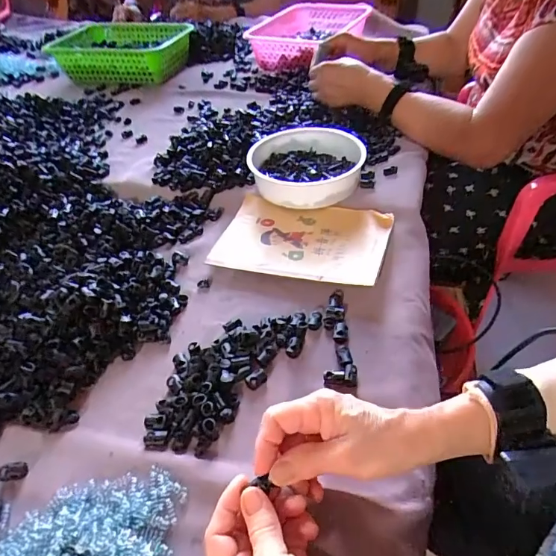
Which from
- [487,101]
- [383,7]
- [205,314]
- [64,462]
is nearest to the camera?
[64,462]

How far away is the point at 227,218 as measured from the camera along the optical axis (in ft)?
1.973

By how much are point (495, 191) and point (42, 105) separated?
844 millimetres

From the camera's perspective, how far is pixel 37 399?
39.8 cm

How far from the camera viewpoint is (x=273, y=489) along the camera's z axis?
295 millimetres

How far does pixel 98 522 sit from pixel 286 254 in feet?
1.075

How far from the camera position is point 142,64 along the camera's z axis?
940 mm

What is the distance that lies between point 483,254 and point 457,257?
0.146 feet

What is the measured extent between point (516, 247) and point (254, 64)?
705mm

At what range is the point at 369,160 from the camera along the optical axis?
2.156 ft

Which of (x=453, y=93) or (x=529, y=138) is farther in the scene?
(x=453, y=93)

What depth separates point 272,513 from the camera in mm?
278

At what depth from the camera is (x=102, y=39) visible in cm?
110.6

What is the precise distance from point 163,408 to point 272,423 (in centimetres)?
13.4

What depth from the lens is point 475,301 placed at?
0.804 metres

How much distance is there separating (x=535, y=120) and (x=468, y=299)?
0.326 meters

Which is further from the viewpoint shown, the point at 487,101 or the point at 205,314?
the point at 487,101

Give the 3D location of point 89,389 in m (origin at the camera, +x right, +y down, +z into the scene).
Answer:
(-0.181, 0.108, 0.417)

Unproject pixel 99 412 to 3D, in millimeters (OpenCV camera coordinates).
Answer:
(-166, 125, 401)

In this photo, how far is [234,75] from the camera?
982mm

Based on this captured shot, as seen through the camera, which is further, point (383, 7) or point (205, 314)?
point (383, 7)

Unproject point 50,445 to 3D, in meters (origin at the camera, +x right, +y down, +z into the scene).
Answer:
(-0.199, 0.147, 0.378)

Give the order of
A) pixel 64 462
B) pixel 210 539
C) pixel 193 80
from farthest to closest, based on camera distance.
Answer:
pixel 193 80, pixel 64 462, pixel 210 539
